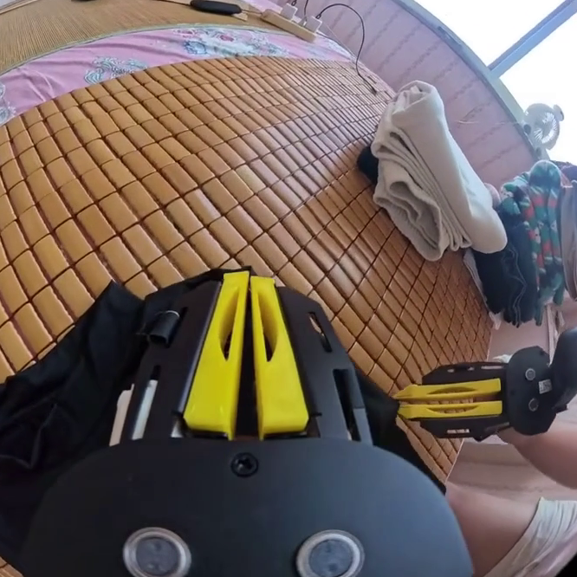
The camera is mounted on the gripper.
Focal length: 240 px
> Now determine: the point at 353,187 or the point at 104,156, which is farther from the camera?
point at 353,187
> Please compute the straight-line distance between the point at 445,167 and the point at 231,59. Report lengths in m. Leave out the unit.
0.48
> Distance from camera: which is greater, the point at 325,275 or the point at 231,59?
point at 231,59
